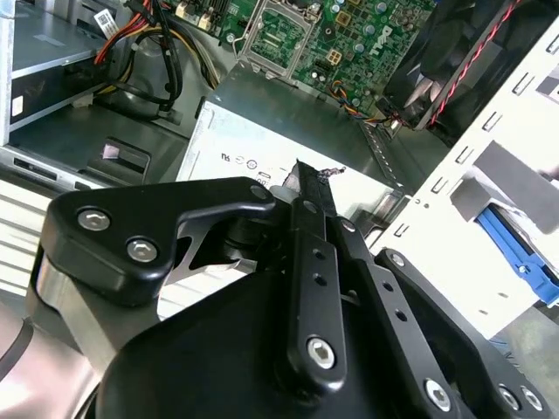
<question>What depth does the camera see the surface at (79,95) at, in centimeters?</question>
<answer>29.2cm, roughly.</answer>
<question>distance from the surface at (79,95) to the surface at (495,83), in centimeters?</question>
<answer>Close to 30.7cm.</answer>
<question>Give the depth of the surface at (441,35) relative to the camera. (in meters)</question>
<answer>It's about 0.223m away.</answer>
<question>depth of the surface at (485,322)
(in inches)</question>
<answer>About 20.4in.</answer>
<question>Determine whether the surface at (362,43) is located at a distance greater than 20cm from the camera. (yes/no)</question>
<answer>yes</answer>
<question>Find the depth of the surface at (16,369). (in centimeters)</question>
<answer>The depth is 36.6cm.</answer>
